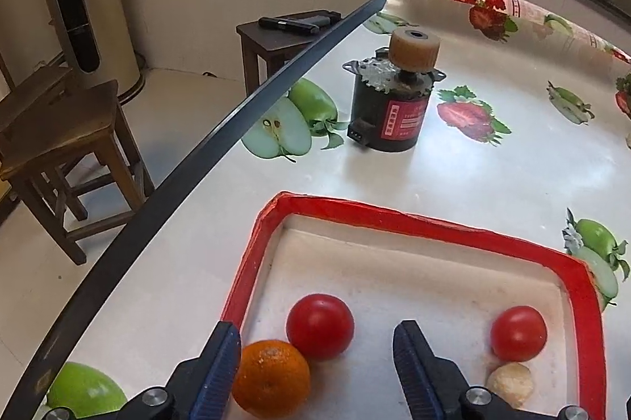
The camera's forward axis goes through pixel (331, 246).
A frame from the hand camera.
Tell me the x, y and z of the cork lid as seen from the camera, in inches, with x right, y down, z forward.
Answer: (2.5, -4.8, 7.7)
